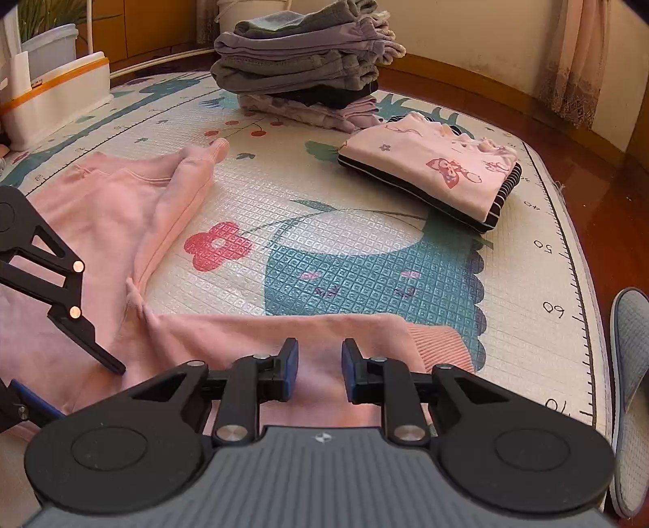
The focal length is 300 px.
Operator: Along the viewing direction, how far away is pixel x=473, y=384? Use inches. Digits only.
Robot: 3
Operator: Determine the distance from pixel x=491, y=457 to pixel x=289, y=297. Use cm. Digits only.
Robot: 18
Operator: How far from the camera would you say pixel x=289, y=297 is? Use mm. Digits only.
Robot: 209
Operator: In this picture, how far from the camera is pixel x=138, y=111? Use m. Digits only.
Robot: 0.54
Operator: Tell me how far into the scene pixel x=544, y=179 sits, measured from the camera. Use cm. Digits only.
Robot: 42
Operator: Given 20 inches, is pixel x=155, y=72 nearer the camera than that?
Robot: nope
